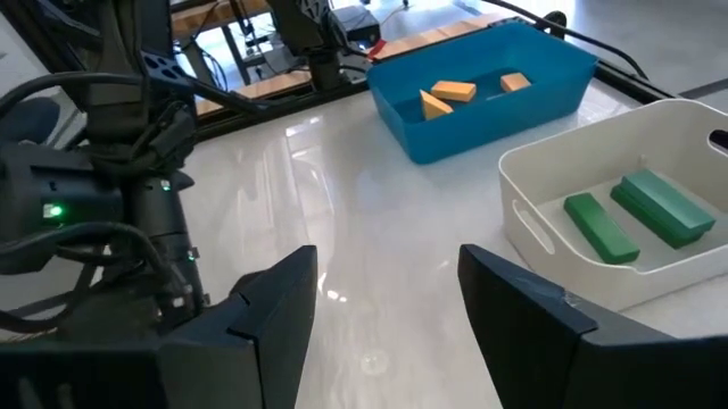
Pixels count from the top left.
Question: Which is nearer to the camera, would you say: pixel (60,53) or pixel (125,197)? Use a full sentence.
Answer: Out of pixel (60,53) and pixel (125,197), closest to the camera is pixel (125,197).

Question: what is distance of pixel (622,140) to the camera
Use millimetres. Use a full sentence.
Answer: From the lens, pixel (622,140) is about 346 mm away.

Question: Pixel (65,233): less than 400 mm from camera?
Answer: Yes

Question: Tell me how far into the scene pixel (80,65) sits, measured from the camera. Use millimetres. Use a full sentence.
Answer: Looking through the camera, pixel (80,65) is about 517 mm away.

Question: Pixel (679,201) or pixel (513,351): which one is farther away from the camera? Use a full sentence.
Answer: Between pixel (513,351) and pixel (679,201), the one that lies farther from the camera is pixel (679,201).

